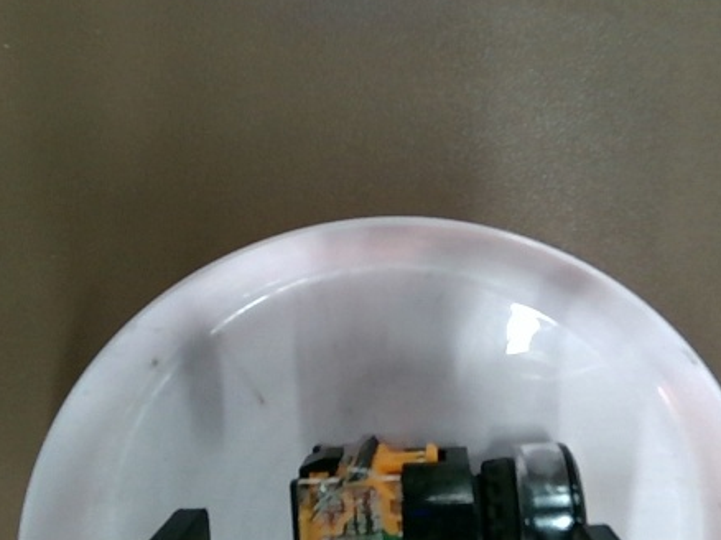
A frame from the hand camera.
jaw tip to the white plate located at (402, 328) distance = 5 cm
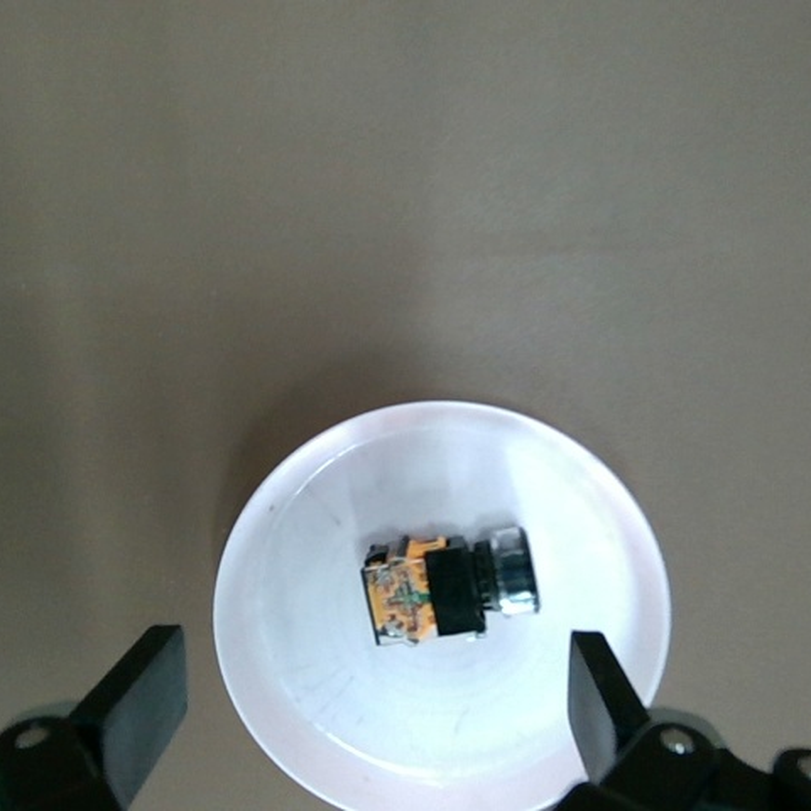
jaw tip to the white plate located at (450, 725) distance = 15 cm
